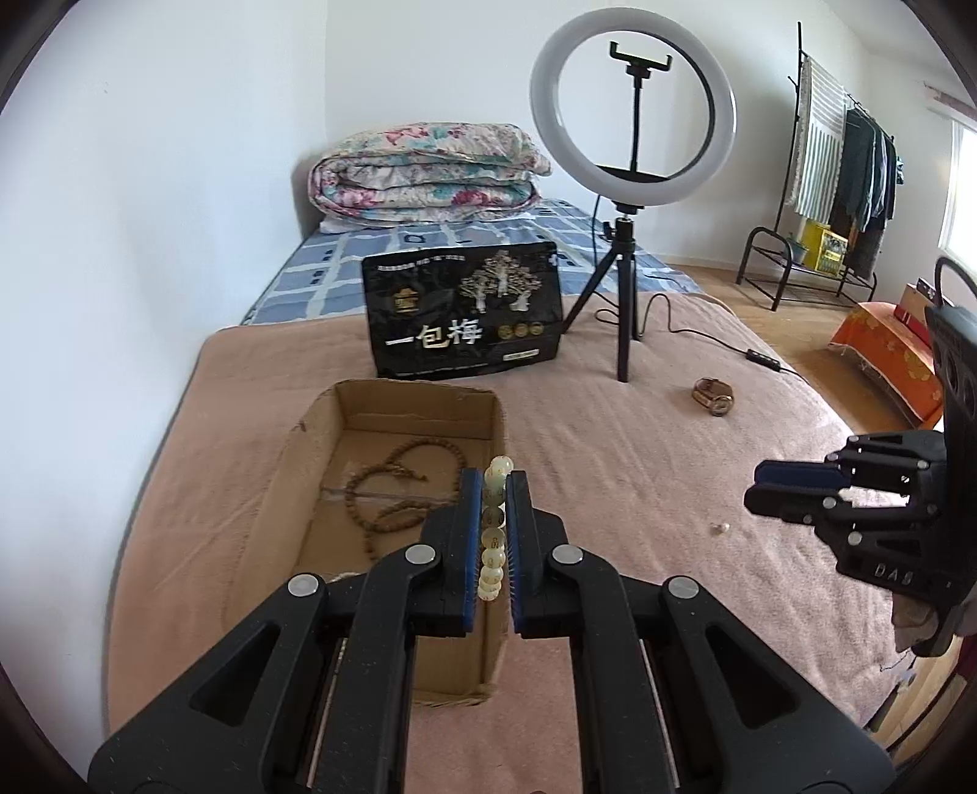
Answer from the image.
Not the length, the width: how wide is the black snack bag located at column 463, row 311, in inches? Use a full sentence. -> To fit around the black snack bag located at column 463, row 311, the fingers should spread 6.0 inches.
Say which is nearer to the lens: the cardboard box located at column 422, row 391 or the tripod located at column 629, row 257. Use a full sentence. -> Checking the cardboard box located at column 422, row 391 against the tripod located at column 629, row 257, the one with less depth is the cardboard box.
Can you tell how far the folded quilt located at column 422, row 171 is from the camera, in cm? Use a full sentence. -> The camera is separated from the folded quilt located at column 422, row 171 by 97.6 centimetres.
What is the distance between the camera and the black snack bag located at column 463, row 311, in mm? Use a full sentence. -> From where the picture was taken, the black snack bag located at column 463, row 311 is about 433 millimetres away.
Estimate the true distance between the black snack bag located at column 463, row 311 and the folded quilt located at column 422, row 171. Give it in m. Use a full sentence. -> Measured point to point, the black snack bag located at column 463, row 311 and the folded quilt located at column 422, row 171 are 0.791 metres apart.
